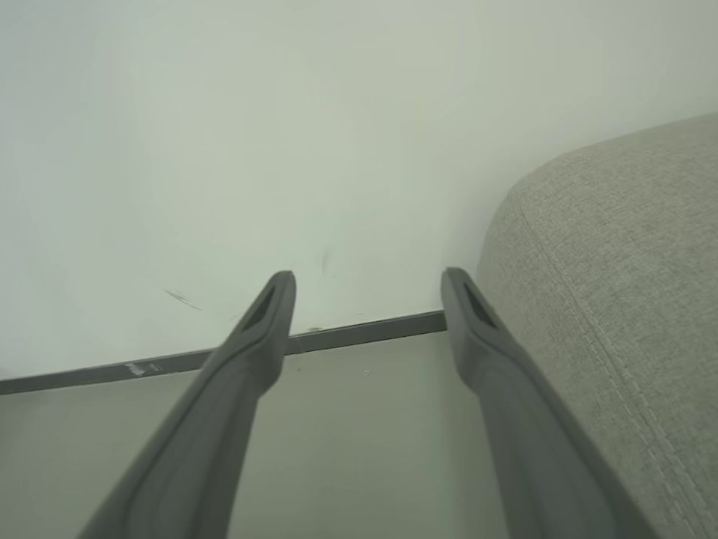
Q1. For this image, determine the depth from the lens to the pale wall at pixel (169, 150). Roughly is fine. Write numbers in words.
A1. Forty-two centimetres.

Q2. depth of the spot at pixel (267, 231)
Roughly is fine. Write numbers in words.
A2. Forty-nine centimetres.

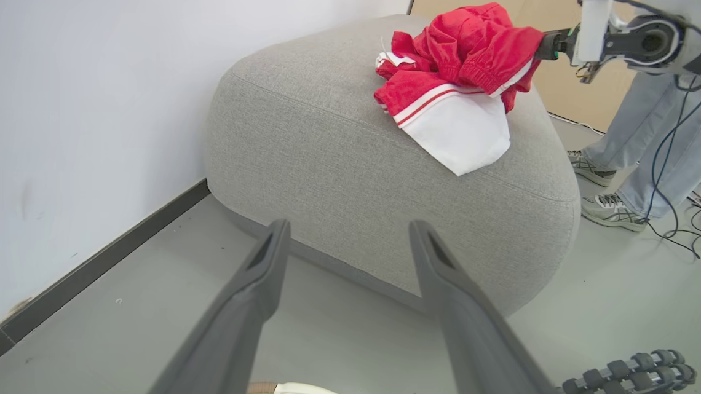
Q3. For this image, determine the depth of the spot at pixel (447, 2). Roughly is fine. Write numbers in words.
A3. One hundred forty-seven centimetres.

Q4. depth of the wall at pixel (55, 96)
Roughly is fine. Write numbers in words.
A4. Thirty-one centimetres.

